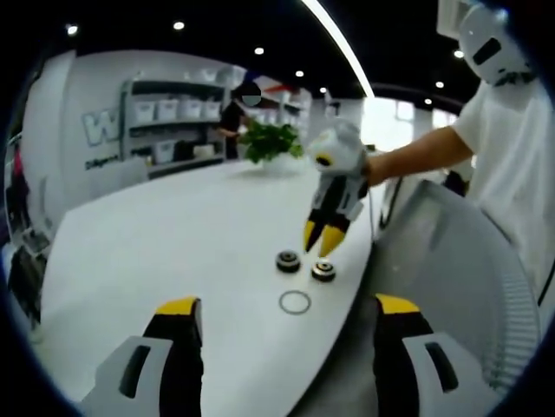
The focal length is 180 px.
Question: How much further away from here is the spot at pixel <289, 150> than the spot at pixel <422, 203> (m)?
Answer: 0.652

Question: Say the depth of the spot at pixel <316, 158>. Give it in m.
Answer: 0.249

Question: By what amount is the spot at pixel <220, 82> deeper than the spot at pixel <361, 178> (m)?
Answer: 1.848

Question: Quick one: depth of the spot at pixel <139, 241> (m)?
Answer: 0.346

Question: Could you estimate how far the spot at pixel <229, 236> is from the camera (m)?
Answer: 0.404

